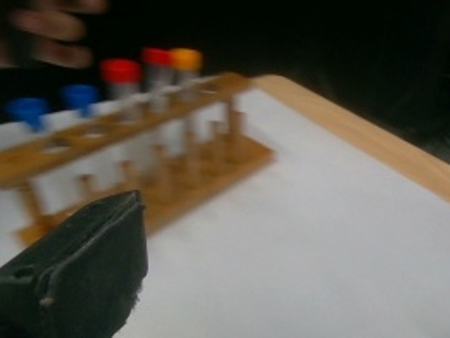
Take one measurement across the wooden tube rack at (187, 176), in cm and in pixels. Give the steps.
Actual span ≈ 19.0 cm
Opposite edges: (25, 208), (244, 133)
Apparent span = sqrt((244 - 25)^2 + (208 - 133)^2) = 231 px
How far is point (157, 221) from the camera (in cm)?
31.9
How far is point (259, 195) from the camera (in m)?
0.37
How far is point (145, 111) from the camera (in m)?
0.32
